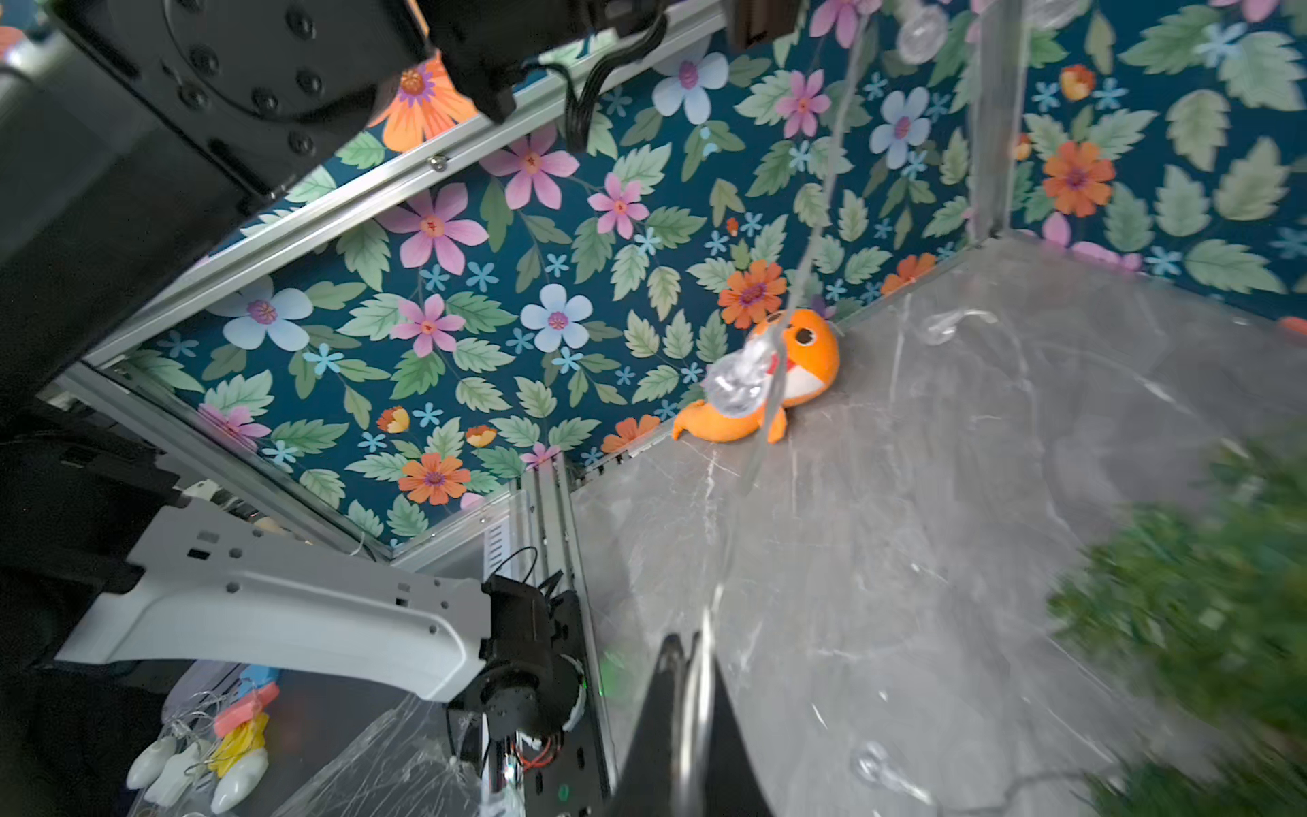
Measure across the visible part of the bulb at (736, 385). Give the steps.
True span ≈ 8.6 cm
Edges: (710, 403), (771, 362)
Span in the image = √((771 - 710)² + (403 - 362)²) = 73 px
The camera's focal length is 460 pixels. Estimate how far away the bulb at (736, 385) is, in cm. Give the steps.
Distance = focal length × true span / span in the image = 460 × 8.6 / 73 = 54.2 cm
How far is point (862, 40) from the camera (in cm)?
52.2
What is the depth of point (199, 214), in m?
0.143
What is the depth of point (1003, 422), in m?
0.467
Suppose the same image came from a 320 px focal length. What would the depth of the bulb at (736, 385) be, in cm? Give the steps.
Distance = focal length × true span / span in the image = 320 × 8.6 / 73 = 37.7 cm
